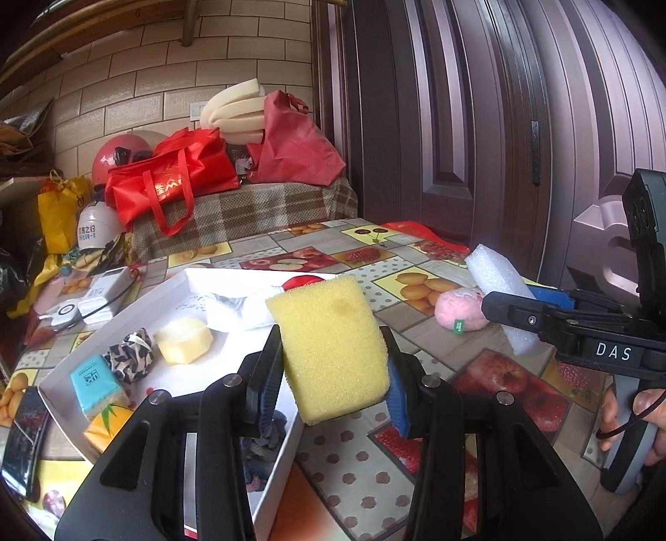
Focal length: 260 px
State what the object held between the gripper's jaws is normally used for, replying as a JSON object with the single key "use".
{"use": "cleaning and scrubbing surfaces or dishes"}
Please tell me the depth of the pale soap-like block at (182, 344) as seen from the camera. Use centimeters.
21.2
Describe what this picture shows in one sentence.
A black gripper holds up a yellow block over a table with a patterned, food-themed covering, where a white tray of small items sits in front of red bags and dark panelled doors.
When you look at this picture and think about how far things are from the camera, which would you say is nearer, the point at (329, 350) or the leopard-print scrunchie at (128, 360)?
point at (329, 350)
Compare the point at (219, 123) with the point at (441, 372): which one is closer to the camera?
point at (441, 372)
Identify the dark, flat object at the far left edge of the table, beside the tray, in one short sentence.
It is a smartphone.
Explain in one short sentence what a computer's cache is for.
A cache keeps frequently used data close at hand so it can be accessed faster.
